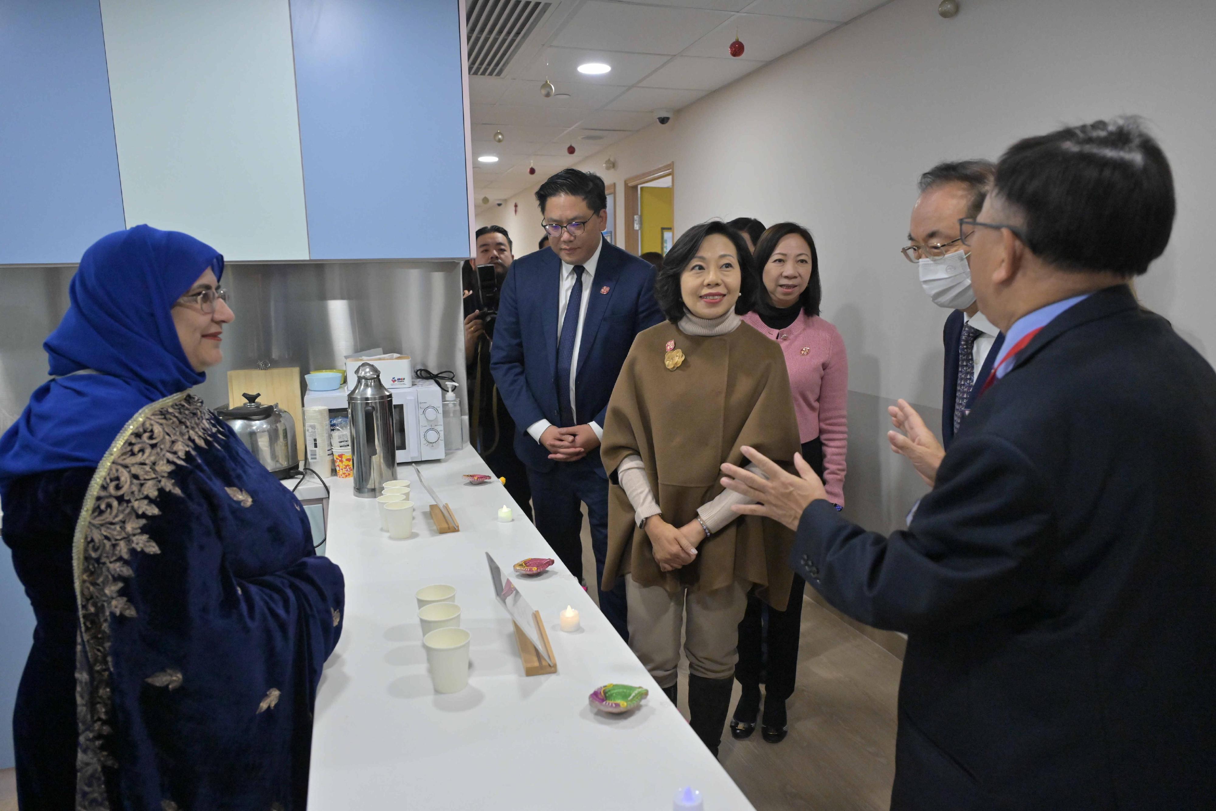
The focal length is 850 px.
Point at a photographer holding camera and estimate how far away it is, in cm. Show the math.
Location: (477, 361)
Opposite edges: (479, 230), (528, 519)
Apparent size = √((528 − 479)² + (519 − 230)²) = 293 px
Actual size ≈ 112.5 cm
Distance = focal length × actual size / apparent size = 850 × 112.5 / 293 = 326.4 cm
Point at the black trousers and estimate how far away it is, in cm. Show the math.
Location: (774, 625)
Opposite edges: (766, 698), (817, 438)
Apparent size = √((817 − 766)² + (698 − 438)²) = 265 px
Actual size ≈ 84.0 cm
Distance = focal length × actual size / apparent size = 850 × 84.0 / 265 = 269.4 cm
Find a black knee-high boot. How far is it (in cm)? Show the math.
Location: (709, 708)
Opposite edges: (708, 679), (715, 757)
Apparent size = √((715 − 708)² + (757 − 679)²) = 78 px
Actual size ≈ 19.5 cm
Distance = focal length × actual size / apparent size = 850 × 19.5 / 78 = 212.5 cm
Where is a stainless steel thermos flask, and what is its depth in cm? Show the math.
Location: (371, 433)
Opposite edges: (369, 364), (374, 497)
Apparent size = √((374 − 369)² + (497 − 364)²) = 133 px
Actual size ≈ 37.7 cm
Distance = focal length × actual size / apparent size = 850 × 37.7 / 133 = 240.9 cm
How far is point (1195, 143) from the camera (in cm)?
225.4
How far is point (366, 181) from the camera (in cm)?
271.4
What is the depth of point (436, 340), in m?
3.161
